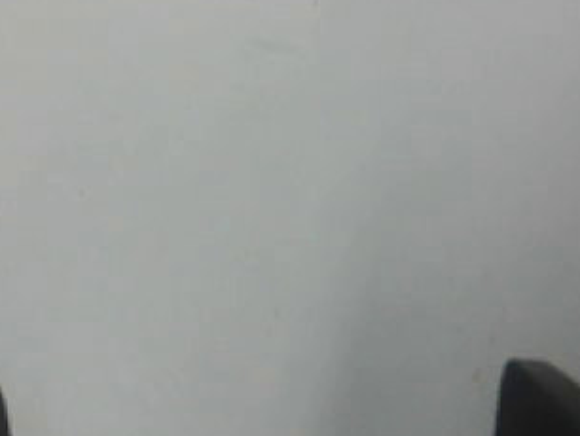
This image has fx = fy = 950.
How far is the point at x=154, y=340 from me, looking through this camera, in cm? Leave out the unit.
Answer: 28.2
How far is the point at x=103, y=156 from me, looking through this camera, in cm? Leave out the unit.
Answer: 29.3
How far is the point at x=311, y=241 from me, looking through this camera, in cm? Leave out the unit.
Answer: 28.7
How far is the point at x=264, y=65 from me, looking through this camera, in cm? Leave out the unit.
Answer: 29.8
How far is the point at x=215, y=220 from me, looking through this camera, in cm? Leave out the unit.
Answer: 28.8
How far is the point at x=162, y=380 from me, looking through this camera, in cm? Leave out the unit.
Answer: 28.0
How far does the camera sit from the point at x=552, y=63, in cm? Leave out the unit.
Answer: 29.5
